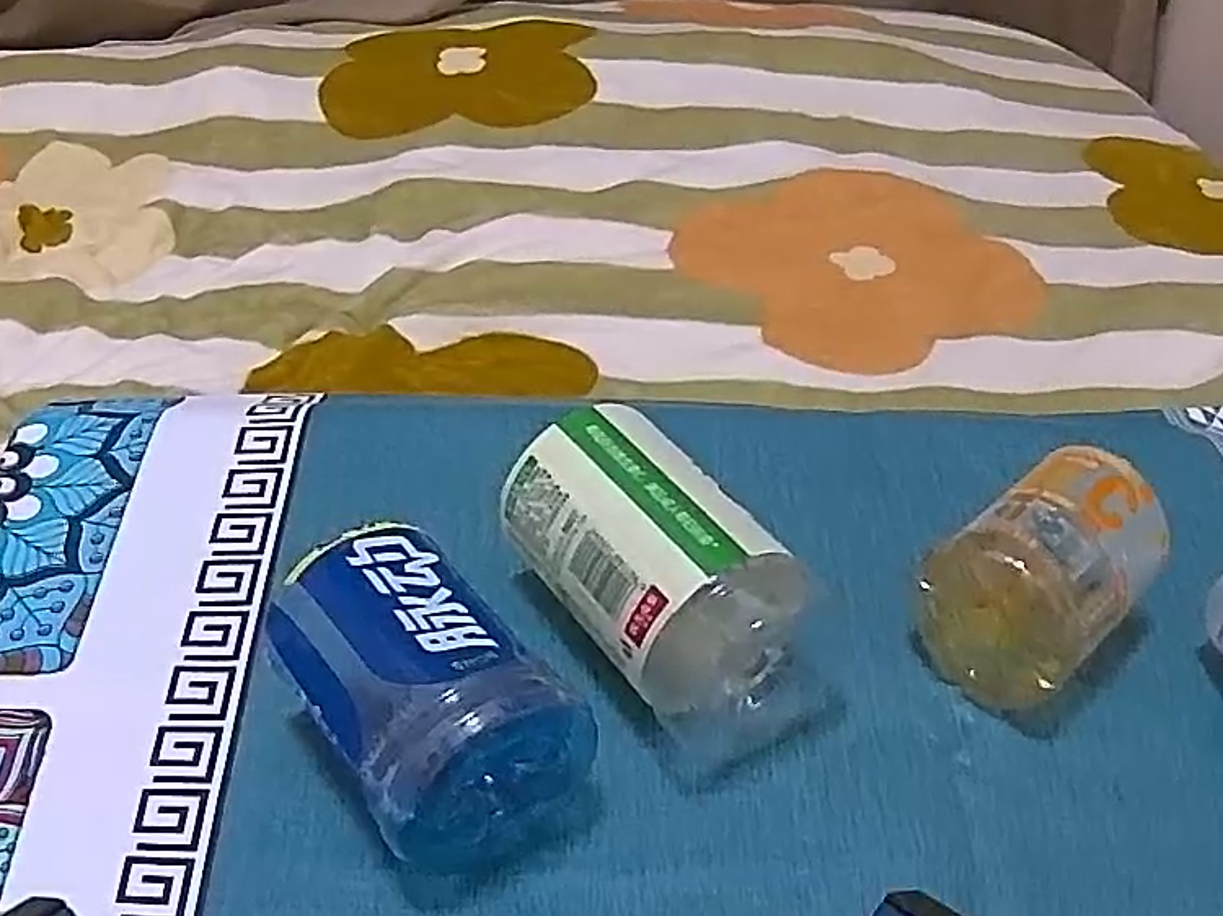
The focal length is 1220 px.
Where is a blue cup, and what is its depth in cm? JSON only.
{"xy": [436, 704], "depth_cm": 31.1}
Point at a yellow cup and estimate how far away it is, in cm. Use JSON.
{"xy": [1044, 587], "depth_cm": 33.3}
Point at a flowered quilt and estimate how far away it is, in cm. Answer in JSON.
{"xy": [335, 188], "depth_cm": 99.1}
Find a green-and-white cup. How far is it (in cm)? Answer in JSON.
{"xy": [656, 574], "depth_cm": 34.2}
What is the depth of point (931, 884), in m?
0.333
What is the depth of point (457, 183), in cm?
97.1
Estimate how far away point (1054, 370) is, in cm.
78.0
